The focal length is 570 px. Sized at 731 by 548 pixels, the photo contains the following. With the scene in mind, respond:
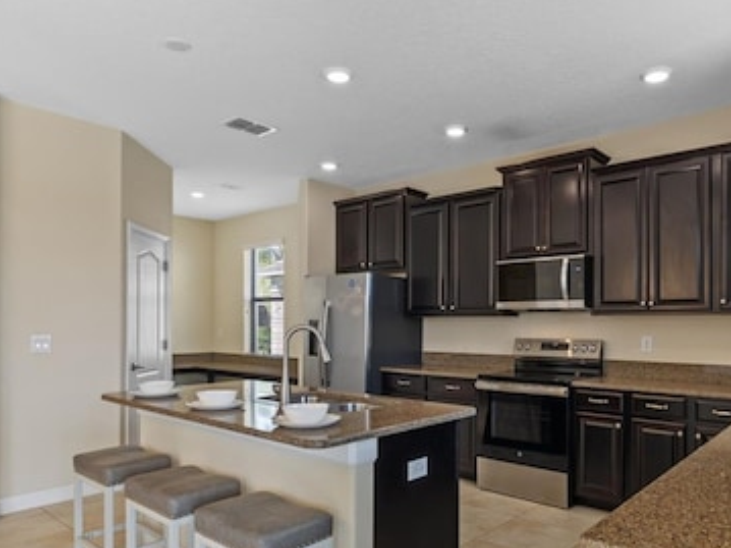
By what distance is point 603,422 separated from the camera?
3667mm

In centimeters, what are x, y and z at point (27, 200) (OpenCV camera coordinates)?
(-233, -48, 422)

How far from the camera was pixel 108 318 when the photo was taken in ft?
14.9

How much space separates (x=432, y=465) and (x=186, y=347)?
6086mm

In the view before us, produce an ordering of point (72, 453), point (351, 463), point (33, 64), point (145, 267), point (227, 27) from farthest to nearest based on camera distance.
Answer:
point (145, 267) > point (72, 453) > point (33, 64) > point (227, 27) > point (351, 463)

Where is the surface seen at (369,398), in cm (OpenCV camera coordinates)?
(3, 68, 301)

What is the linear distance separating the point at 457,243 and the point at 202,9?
9.26 ft

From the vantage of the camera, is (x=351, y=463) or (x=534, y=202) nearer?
(x=351, y=463)

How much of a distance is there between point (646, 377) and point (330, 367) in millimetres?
2745

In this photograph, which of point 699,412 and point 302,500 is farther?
point 699,412

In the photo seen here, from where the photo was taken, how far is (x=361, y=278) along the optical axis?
5097mm

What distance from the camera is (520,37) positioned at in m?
2.98

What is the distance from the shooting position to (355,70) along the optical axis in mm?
3455

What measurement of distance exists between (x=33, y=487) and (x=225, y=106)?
118 inches

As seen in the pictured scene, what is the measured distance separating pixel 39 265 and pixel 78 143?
95 centimetres

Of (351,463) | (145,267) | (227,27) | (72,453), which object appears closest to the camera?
(351,463)

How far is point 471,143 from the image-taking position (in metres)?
4.69

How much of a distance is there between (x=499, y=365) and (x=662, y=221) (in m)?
1.85

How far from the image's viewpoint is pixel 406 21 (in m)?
2.88

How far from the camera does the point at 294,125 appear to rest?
4.41 m

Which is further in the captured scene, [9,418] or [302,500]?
[9,418]

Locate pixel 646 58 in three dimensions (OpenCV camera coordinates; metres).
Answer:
(1.56, -1.18, 3.12)

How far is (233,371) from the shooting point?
697 centimetres
